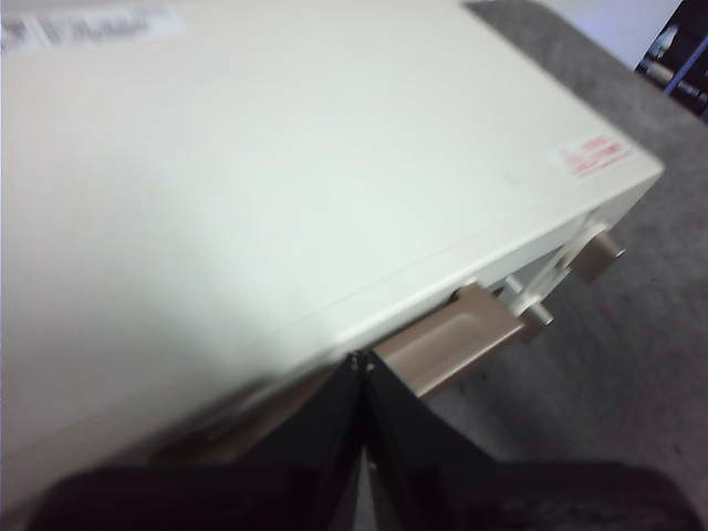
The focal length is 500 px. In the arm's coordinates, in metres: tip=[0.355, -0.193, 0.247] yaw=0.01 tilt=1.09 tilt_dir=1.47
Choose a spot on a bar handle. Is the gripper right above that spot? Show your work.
Bar handle: pixel (460, 332)
Going straight down, the gripper lands at: (346, 432)
Error right in the picture ≈ 0.044 m
Error up in the picture ≈ 0.046 m
Picture right, in the arm's axes = (cos(yaw), sin(yaw)) = (cos(0.01), sin(0.01)) = (1.000, 0.010)
Picture up, in the arm's axes = (-sin(yaw), cos(yaw)) = (-0.010, 1.000)
Move = error right · picture right + error up · picture up = 0.044 · (1.000, 0.010) + 0.046 · (-0.010, 1.000) = (0.044, 0.046) m
New position = tip + move = (0.355, -0.193) + (0.044, 0.046) = (0.399, -0.147) m
Distance to move = √(0.044² + 0.046²) = 0.064 m
Lined up (within 0.02 m)? 0.064 ≥ 0.02, so no
